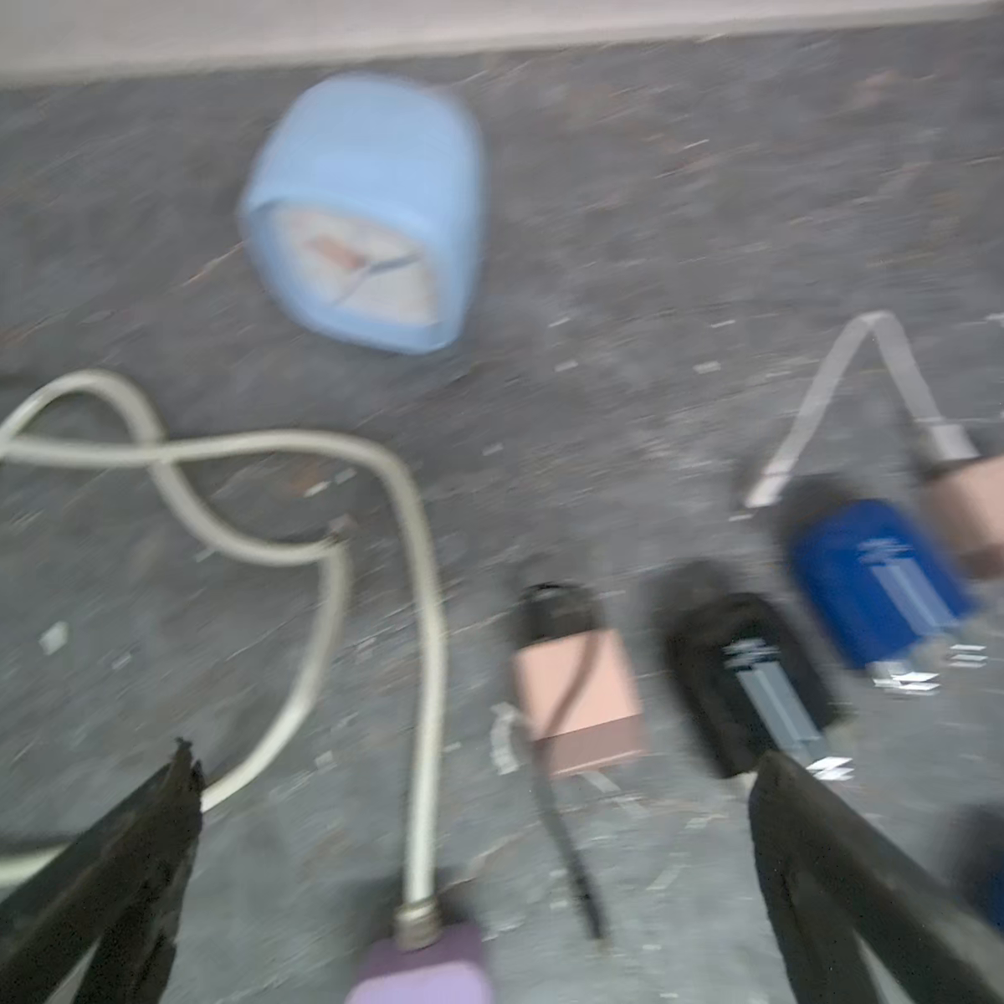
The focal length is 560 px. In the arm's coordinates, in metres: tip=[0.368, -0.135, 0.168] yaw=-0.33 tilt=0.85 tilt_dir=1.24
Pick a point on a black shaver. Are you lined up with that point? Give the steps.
Black shaver: at (748, 678)
Going straight down, the gripper lands at: (473, 752)
Error right in the picture ≈ 0.103 m
Error up in the picture ≈ 0.024 m
Picture right, in the arm's axes = (cos(yaw), sin(yaw)) = (cos(-0.33), sin(-0.33)) = (0.946, -0.324)
Picture up, in the arm's axes = (-sin(yaw), cos(yaw)) = (0.324, 0.946)
Move = error right × picture right + error up × picture up = 0.103 × (0.946, -0.324) + 0.024 × (0.324, 0.946) = (0.105, -0.011) m
New position = tip + move = (0.368, -0.135) + (0.105, -0.011) = (0.473, -0.146) m
Length of the move = √(0.105² + (-0.011)²) = 0.106 m
Lined up (within 0.02 m)? 0.106 ≥ 0.02, so no
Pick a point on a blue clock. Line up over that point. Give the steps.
Blue clock: at (370, 207)
Going straight down, the gripper lands at: (473, 752)
Error right in the picture ≈ -0.038 m
Error up in the picture ≈ 0.178 m
Picture right, in the arm's axes = (cos(yaw), sin(yaw)) = (cos(-0.33), sin(-0.33)) = (0.946, -0.324)
Picture up, in the arm's axes = (-sin(yaw), cos(yaw)) = (0.324, 0.946)
Move = error right × picture right + error up × picture up = -0.038 × (0.946, -0.324) + 0.178 × (0.324, 0.946) = (0.022, 0.181) m
New position = tip + move = (0.368, -0.135) + (0.022, 0.181) = (0.390, 0.046) m
Length of the move = √(0.022² + 0.181²) = 0.182 m
Already lined up (within 0.02 m)? 0.182 ≥ 0.02, so no
